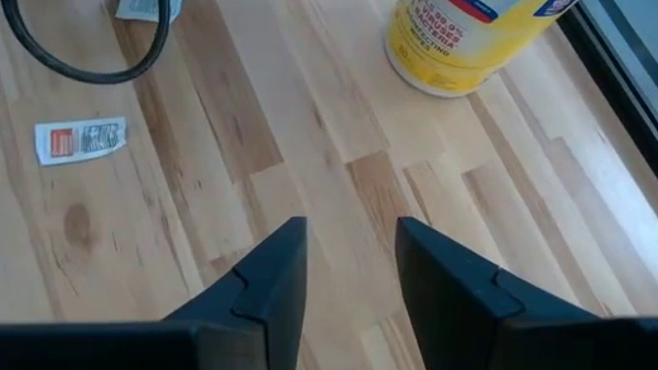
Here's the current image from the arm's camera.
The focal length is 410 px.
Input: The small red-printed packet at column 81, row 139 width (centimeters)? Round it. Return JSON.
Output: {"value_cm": 3}
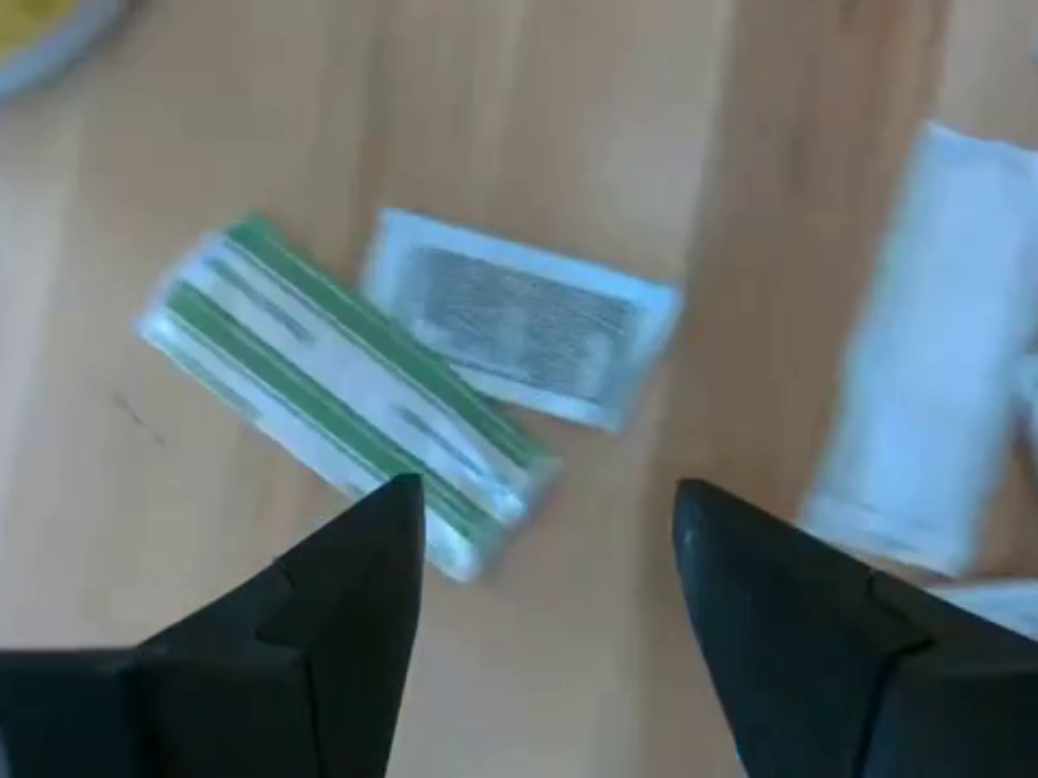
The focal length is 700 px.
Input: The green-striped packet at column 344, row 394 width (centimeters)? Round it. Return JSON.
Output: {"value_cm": 3}
